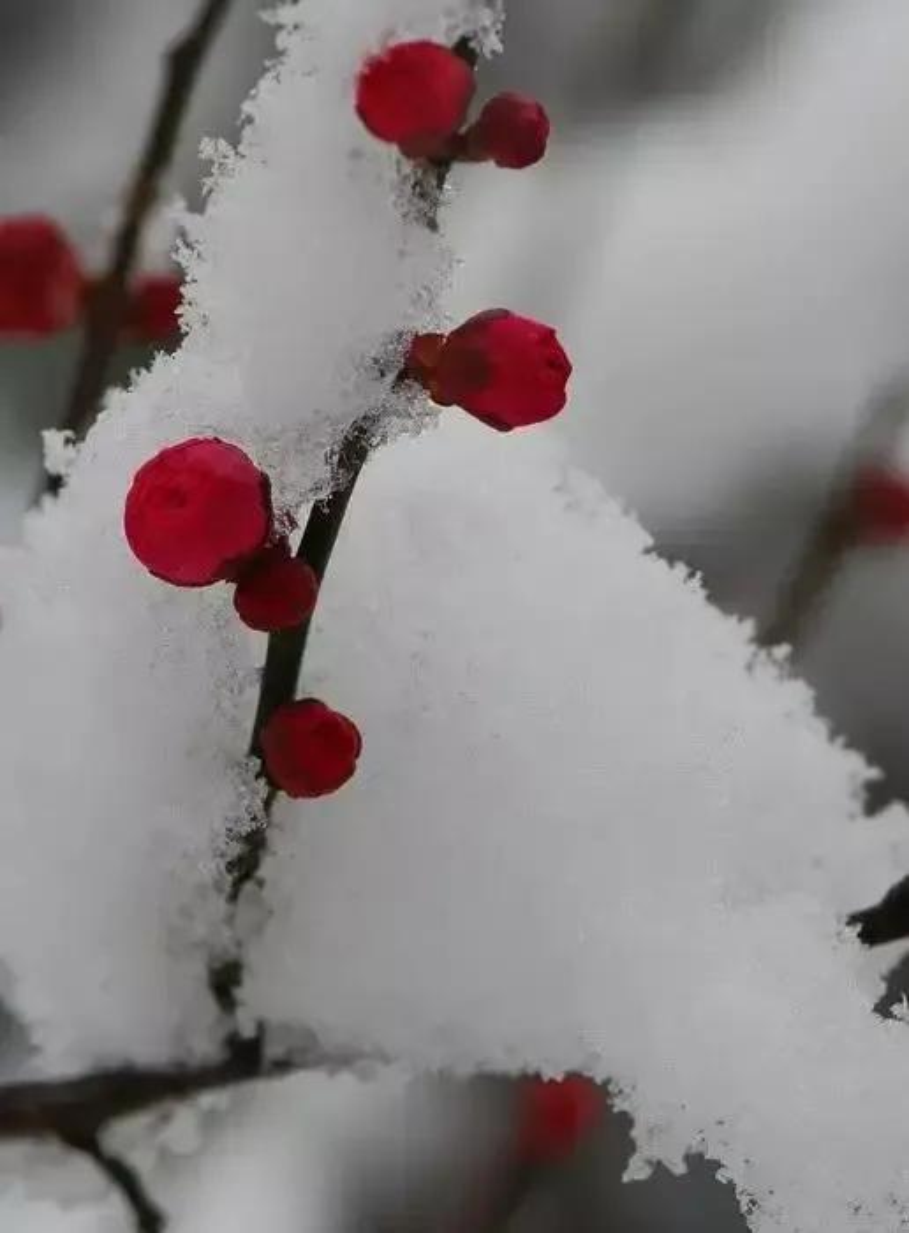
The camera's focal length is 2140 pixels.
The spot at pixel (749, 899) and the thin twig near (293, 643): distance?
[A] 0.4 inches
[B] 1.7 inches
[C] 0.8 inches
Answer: [B] 1.7 inches
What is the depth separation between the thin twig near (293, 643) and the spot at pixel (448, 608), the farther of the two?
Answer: 0.9 inches
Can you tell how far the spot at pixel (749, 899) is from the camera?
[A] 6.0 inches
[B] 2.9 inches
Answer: [A] 6.0 inches
